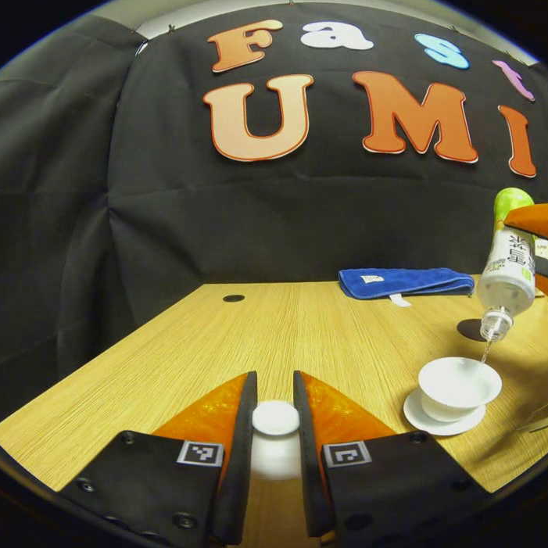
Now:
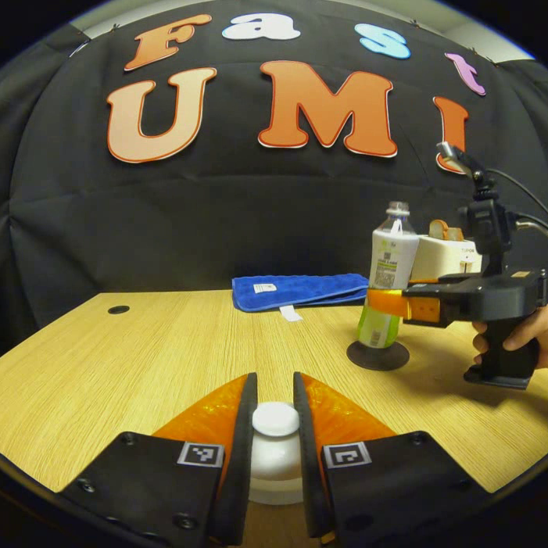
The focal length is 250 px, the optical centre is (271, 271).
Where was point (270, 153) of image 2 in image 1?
[373, 157]
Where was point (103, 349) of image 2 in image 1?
[235, 332]
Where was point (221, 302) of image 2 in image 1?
[332, 292]
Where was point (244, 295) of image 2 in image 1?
[355, 284]
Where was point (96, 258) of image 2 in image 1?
[204, 250]
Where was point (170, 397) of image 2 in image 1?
[325, 368]
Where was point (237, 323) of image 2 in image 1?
[352, 309]
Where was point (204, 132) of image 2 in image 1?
[312, 135]
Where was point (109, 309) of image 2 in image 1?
[224, 298]
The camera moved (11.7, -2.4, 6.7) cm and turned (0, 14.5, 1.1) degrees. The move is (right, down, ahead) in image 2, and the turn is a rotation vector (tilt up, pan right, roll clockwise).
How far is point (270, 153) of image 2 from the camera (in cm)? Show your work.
In image 1: (373, 157)
Lens distortion: too large to triangulate
Depth by eye ≈ 53.6 cm
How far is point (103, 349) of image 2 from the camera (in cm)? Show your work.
In image 1: (235, 332)
Lens distortion: too large to triangulate
Depth by eye ≈ 33.7 cm
